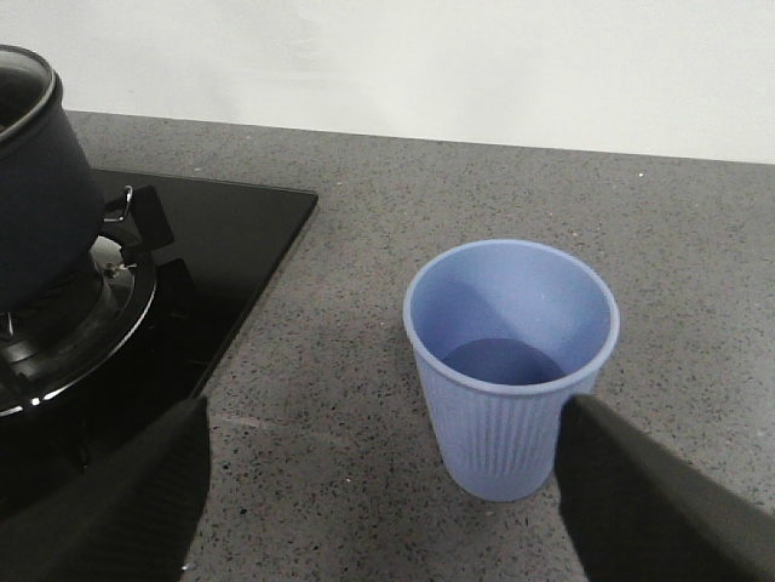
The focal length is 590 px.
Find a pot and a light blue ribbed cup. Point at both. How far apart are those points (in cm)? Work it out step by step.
Pot: at (52, 205), depth ~ 31.6 cm
Light blue ribbed cup: at (512, 321), depth ~ 28.7 cm
Offset in the image plane ~ 24.5 cm
Depth offset = 31.6 - 28.7 = 2.9 cm
Distance = sqrt(offset in the image plane**2 + depth offset**2) = sqrt(24.5**2 + 2.9**2) = 24.7 cm
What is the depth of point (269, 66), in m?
0.52
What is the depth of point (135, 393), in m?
0.34
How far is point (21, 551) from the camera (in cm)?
6.6
